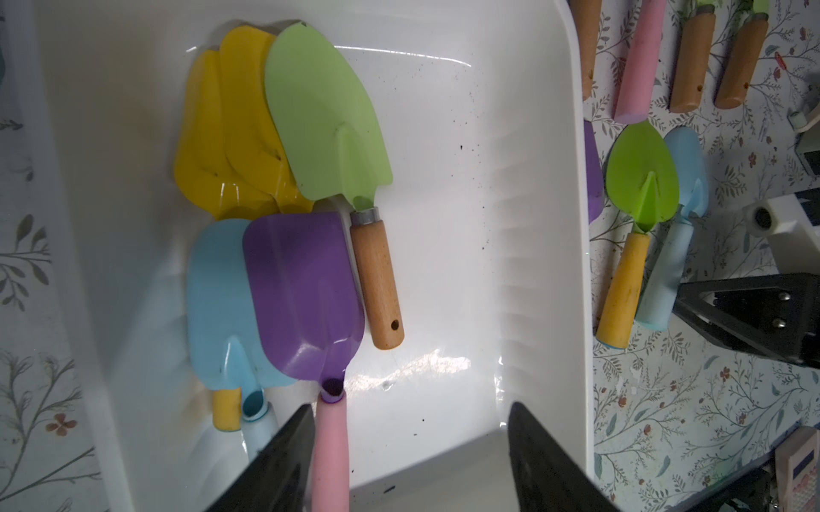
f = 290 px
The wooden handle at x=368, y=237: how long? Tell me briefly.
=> Around 7.7 centimeters long.
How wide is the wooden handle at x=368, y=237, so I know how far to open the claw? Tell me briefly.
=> Maybe 2.1 centimeters.
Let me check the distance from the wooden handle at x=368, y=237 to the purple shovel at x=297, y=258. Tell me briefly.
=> About 4.2 centimeters.
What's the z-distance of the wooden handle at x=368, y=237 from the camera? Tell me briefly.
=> Close to 17.2 centimeters.
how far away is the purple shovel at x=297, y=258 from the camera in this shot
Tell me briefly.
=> About 15.4 centimeters from the camera.
